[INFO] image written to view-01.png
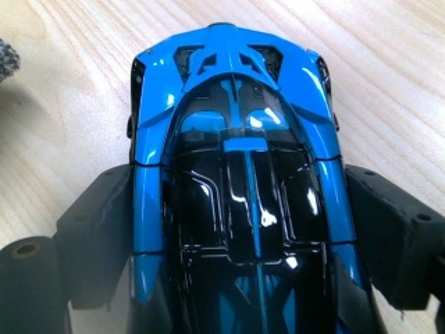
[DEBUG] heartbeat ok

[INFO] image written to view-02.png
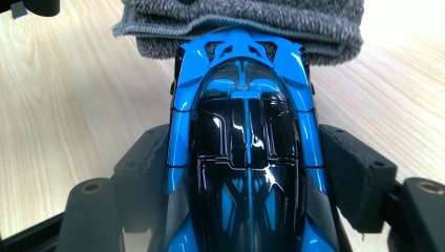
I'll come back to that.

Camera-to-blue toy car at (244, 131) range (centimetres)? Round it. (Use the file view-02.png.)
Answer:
8 centimetres
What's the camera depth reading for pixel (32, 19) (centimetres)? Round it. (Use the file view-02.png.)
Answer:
34 centimetres
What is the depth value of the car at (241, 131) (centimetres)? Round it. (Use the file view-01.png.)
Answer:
8 centimetres
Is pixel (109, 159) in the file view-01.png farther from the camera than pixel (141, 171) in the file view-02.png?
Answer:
yes
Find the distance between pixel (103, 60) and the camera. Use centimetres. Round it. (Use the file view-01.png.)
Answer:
13 centimetres
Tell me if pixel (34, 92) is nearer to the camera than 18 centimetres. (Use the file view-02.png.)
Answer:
no
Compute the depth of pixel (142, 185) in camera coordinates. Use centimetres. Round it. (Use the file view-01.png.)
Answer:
8 centimetres
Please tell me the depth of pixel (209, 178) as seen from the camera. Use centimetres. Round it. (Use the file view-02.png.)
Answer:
7 centimetres
